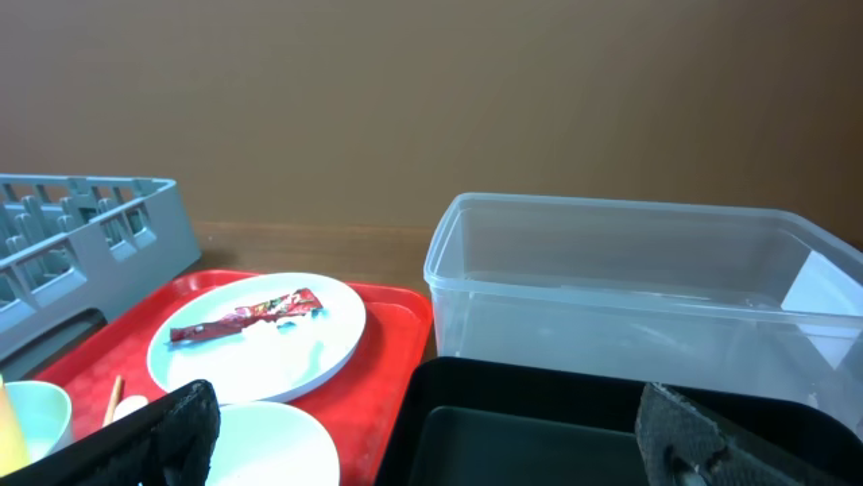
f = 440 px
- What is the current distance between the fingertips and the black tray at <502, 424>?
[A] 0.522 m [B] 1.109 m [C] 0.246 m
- C
